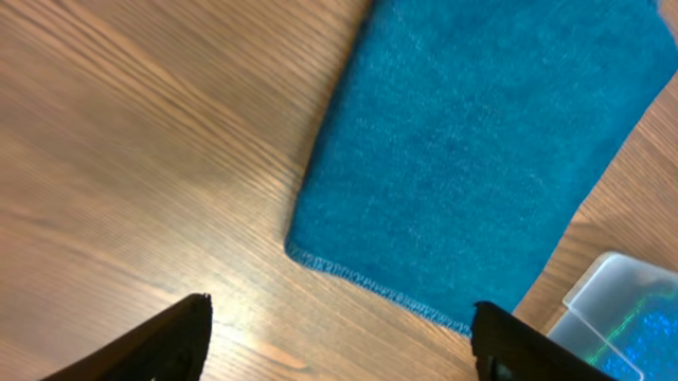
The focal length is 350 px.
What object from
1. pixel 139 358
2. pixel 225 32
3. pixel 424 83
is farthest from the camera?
pixel 225 32

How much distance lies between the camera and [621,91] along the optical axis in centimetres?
24.0

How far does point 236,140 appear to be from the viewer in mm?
282

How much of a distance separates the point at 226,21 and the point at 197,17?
0.021m

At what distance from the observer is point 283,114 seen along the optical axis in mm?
281

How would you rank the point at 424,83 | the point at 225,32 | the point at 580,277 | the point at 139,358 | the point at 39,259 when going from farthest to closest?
the point at 580,277
the point at 39,259
the point at 225,32
the point at 424,83
the point at 139,358

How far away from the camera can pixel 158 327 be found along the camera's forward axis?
72mm

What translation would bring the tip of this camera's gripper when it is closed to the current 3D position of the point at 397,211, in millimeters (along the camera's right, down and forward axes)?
(44, -19, 164)

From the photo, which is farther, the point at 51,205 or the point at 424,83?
the point at 51,205

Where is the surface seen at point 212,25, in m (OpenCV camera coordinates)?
(-0.097, -0.126, 0.260)

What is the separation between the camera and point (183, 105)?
0.271 meters

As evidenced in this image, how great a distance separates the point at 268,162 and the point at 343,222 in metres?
0.083

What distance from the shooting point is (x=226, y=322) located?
321mm

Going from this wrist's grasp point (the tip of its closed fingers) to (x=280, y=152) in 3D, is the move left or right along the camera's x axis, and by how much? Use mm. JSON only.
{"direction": "left", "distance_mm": 49}

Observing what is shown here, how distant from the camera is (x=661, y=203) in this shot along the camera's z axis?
34.0cm

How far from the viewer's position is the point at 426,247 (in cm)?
26.4

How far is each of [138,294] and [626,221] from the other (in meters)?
0.472

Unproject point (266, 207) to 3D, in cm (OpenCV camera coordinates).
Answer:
(-6.4, 1.4, 29.8)

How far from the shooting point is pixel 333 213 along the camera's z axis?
26.0 centimetres

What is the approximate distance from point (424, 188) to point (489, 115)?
2.73 inches

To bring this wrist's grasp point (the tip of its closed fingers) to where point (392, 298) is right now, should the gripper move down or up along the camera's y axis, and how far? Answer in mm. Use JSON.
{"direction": "down", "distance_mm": 55}

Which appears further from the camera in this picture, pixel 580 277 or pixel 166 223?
pixel 580 277

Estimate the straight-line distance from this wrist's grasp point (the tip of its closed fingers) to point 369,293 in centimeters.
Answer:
24.6

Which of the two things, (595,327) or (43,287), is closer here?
(43,287)

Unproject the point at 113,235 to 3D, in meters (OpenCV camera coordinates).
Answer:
(-0.193, 0.037, 0.290)

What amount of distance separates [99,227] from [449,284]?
0.294 m

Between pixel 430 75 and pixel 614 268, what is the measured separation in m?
0.296
